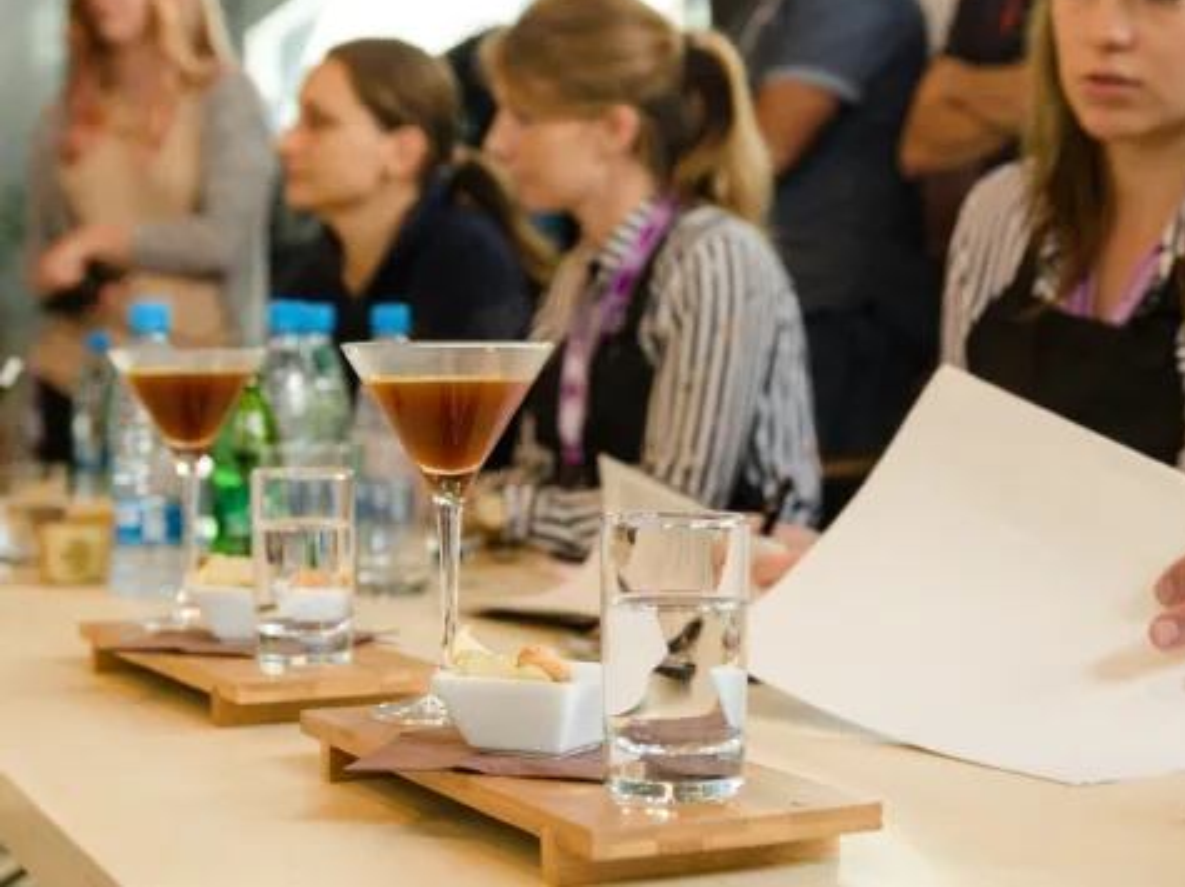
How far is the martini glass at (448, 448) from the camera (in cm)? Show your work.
Edges: (442, 341), (442, 724)
True size ≈ 19.6 cm
Size in pixels = 724 - 341 = 383 px
Focal length ≈ 4020 px
Distance = focal length · true size / size in pixels = 4020 · 19.6 / 383 = 205.7 cm
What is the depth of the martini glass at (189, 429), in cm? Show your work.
Edges: (186, 348), (186, 628)
True size ≈ 17.0 cm
Size in pixels = 628 - 348 = 280 px
Distance = focal length · true size / size in pixels = 4020 · 17.0 / 280 = 244.1 cm
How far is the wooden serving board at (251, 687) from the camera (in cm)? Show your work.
Edges: (90, 655), (430, 687)
True size ≈ 18.1 cm
Size in pixels = √((430 - 90)² + (687 - 655)²) = 342 px
Distance = focal length · true size / size in pixels = 4020 · 18.1 / 342 = 212.8 cm
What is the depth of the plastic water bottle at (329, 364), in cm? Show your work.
Edges: (318, 302), (336, 443)
True size ≈ 12.0 cm
Size in pixels = √((336 - 318)² + (443 - 302)²) = 142 px
Distance = focal length · true size / size in pixels = 4020 · 12.0 / 142 = 339.7 cm
